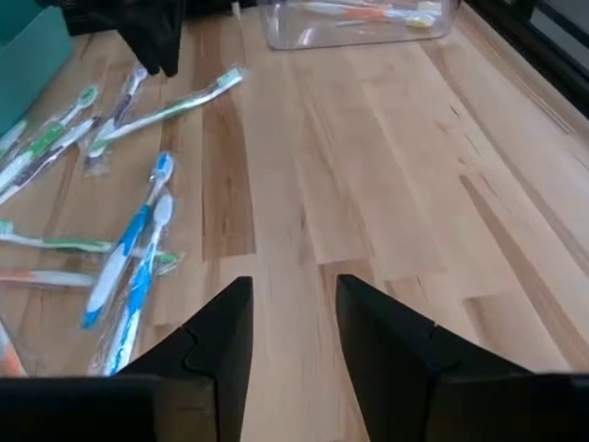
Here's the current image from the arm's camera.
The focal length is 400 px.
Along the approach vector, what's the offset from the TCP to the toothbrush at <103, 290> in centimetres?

About 14.9 centimeters, forward only.

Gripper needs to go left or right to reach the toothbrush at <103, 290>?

Left!

